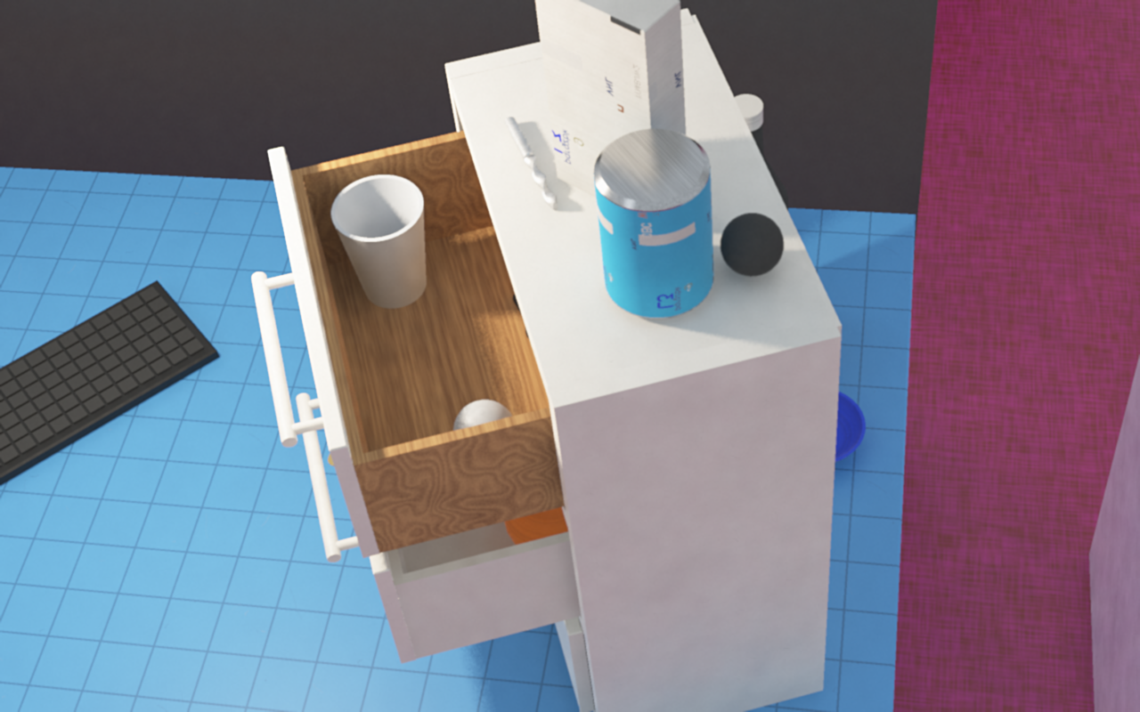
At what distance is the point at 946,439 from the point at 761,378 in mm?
1333

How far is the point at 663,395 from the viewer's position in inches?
45.57

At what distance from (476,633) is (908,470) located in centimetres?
117.4

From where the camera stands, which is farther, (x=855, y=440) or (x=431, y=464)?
(x=855, y=440)

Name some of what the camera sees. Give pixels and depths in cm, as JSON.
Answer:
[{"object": "can", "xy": [655, 222], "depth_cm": 110.5}, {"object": "box", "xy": [609, 76], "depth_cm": 115.0}]

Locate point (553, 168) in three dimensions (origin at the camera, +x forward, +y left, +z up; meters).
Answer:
(1.280, 0.012, 0.135)

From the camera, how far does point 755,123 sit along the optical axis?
60.90 inches

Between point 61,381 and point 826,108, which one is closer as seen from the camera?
point 61,381

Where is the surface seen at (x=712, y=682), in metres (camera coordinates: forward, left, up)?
(1.456, -0.117, -0.268)

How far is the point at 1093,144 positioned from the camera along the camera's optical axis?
2779 mm

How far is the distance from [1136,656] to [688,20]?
0.919 metres

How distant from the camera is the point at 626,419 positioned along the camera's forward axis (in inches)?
45.93

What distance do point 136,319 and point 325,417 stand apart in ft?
2.377

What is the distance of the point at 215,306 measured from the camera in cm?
186.1

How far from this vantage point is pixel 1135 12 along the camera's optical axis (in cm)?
296.9

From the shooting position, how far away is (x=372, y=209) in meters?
1.392

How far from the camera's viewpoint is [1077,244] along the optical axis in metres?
2.649

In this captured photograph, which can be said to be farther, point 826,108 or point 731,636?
point 826,108
